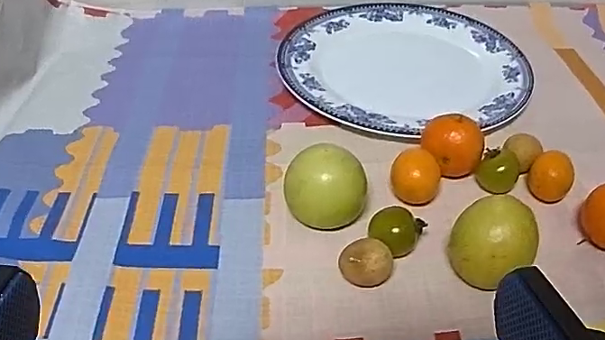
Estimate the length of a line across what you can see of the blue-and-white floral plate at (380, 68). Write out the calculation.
Real size ≈ 21.9 cm
Edges: (277, 61), (533, 80)
Size in pixels = √((533 - 277)² + (80 - 61)²) = 257 px
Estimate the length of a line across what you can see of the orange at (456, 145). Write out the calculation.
Real size ≈ 4.2 cm
Edges: (436, 117), (474, 169)
Size in pixels = √((474 - 436)² + (169 - 117)²) = 64 px
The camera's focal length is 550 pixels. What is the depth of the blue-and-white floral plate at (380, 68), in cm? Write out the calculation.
Depth = focal length × real size / size in pixels = 550 × 21.9 / 257 = 46.9 cm
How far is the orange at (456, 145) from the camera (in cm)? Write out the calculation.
Depth = focal length × real size / size in pixels = 550 × 4.2 / 64 = 36.1 cm
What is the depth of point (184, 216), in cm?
33.9
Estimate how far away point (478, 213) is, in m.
0.270
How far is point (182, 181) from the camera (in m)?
0.366
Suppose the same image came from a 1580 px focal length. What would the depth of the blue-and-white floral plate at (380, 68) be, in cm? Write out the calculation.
Depth = focal length × real size / size in pixels = 1580 × 21.9 / 257 = 134.6 cm
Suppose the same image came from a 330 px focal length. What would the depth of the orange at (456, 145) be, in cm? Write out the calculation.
Depth = focal length × real size / size in pixels = 330 × 4.2 / 64 = 21.7 cm
